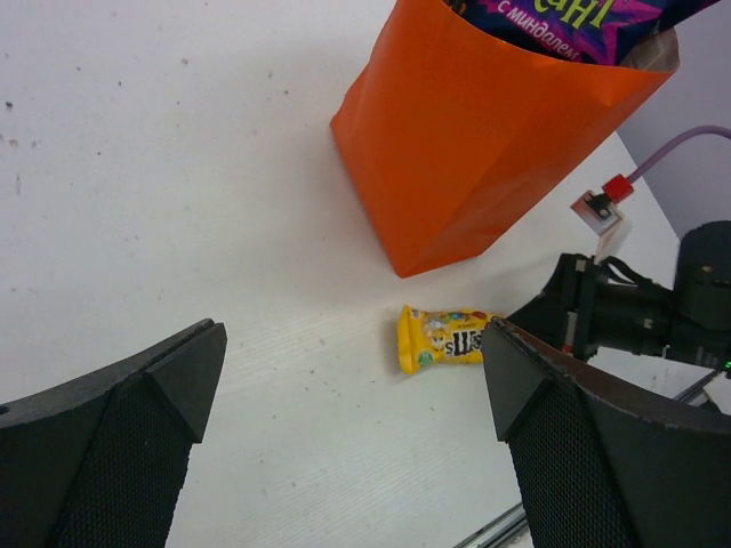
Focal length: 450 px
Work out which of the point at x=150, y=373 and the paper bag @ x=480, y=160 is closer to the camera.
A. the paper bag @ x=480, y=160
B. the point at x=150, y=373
B. the point at x=150, y=373
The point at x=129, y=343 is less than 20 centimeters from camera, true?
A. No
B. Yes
A. No
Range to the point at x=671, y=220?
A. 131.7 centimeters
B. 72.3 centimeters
B. 72.3 centimeters
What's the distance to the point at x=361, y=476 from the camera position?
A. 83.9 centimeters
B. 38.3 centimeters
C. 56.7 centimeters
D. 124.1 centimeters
B. 38.3 centimeters
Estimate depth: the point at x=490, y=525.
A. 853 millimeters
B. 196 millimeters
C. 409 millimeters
C. 409 millimeters
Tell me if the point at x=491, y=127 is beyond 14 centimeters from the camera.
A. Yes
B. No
A. Yes
